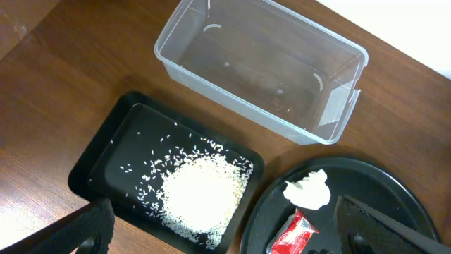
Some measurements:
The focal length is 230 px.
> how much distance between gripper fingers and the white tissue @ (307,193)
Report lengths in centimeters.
32.4 centimeters
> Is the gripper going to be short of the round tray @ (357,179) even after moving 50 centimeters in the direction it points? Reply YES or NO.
NO
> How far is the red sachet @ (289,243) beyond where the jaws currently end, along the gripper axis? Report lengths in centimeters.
18.8 centimeters
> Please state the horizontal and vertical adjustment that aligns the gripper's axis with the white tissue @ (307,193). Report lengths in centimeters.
13.5 centimeters to the right; 19.3 centimeters down
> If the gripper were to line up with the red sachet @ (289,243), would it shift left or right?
right
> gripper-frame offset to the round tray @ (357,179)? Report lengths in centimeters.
24.9 centimeters to the right; 20.6 centimeters down; 27.4 centimeters forward
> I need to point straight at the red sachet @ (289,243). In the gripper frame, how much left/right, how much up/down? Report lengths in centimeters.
10.6 centimeters to the right; 27.0 centimeters down
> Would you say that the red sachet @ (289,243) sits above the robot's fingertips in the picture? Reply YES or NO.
NO
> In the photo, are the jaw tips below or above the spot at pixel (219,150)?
below
